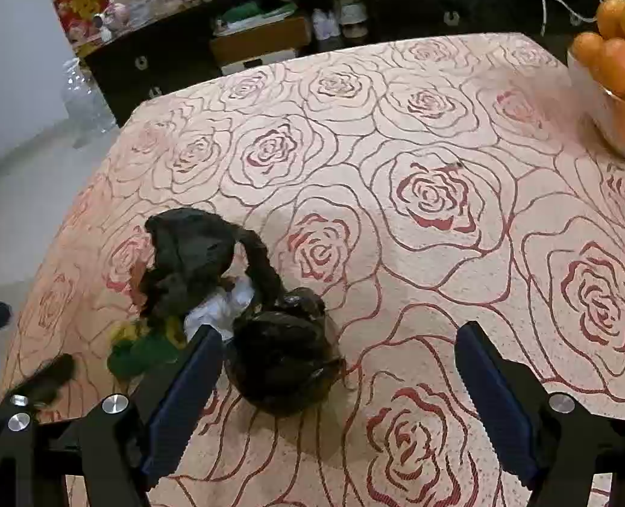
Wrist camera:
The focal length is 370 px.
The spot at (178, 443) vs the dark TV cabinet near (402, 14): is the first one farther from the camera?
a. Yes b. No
b.
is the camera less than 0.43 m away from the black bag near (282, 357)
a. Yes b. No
a.
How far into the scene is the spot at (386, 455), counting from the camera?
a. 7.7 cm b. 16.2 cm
b.
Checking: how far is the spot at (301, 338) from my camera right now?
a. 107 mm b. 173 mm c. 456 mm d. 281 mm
b.
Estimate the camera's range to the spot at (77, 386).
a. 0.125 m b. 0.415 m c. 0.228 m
c.
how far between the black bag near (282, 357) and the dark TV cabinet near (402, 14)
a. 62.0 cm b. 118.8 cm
b.
